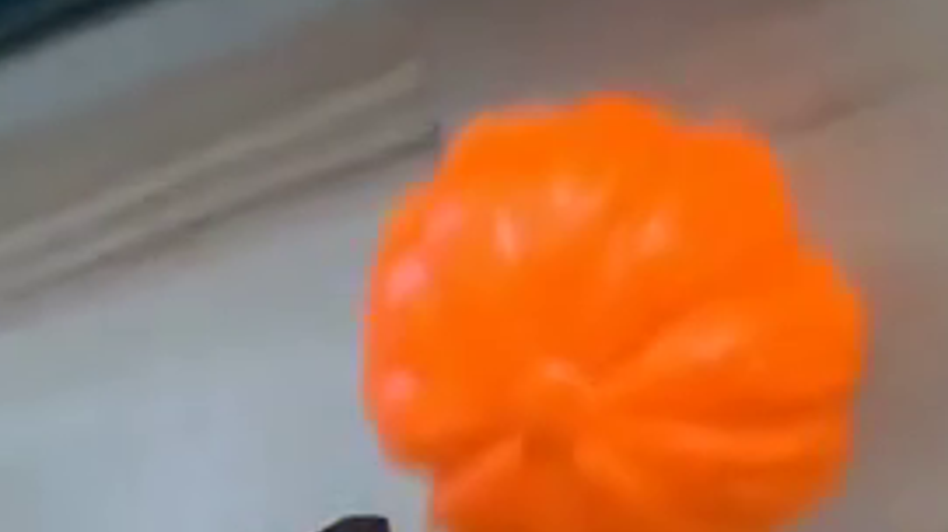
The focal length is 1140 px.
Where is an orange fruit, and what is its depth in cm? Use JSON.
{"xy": [610, 348], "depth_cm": 10.1}
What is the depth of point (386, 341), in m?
0.111
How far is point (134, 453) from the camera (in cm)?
16.6
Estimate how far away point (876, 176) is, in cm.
12.7
